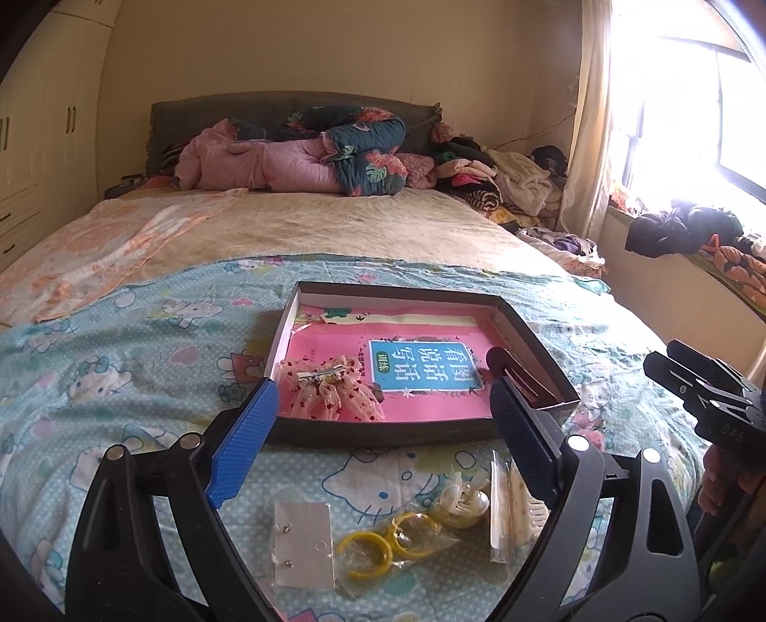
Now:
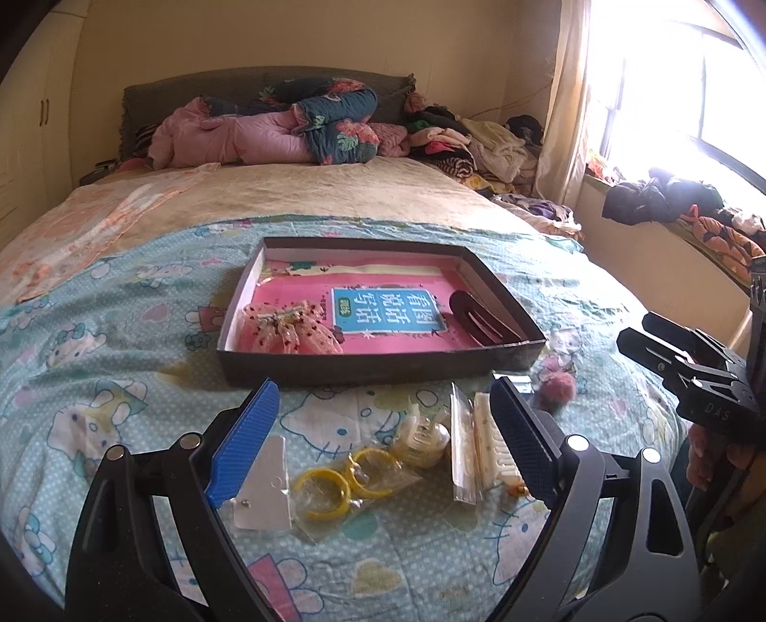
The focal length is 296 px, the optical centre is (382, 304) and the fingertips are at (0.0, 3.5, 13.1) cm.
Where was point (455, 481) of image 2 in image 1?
[492, 544]
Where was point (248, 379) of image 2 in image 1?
[287, 439]
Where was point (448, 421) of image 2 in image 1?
[488, 488]
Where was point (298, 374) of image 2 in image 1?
[339, 435]
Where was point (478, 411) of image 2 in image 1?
[514, 475]
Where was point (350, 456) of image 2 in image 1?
[393, 521]
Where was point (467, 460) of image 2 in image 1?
[503, 523]
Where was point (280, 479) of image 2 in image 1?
[325, 544]
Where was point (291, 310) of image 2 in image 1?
[332, 369]
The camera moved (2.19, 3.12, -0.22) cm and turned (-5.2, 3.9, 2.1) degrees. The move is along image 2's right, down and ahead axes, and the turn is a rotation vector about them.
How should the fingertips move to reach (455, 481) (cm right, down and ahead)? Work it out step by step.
In image 1: (492, 544)
Lens distortion: too large to triangulate
Estimated depth ≈ 15.3 cm
Right of the camera ≈ 4.5 cm
Down from the camera ≈ 10.8 cm
From the fingertips = (right, down, depth) - fingertips = (4.5, 10.8, 15.3) - (0.0, 3.5, 13.1) = (4.5, 7.3, 2.2) cm
Is that point where the fingertips would close? no
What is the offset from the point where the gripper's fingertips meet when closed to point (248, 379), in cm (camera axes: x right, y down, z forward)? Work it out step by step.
In image 1: (287, 439)
Lens distortion: too large to triangulate
Estimated depth ≈ 21.3 cm
Right of the camera ≈ -10.7 cm
Down from the camera ≈ 5.9 cm
From the fingertips = (right, down, depth) - fingertips = (-10.7, 5.9, 21.3) - (0.0, 3.5, 13.1) = (-10.7, 2.4, 8.2) cm
Is that point where the fingertips would close? no
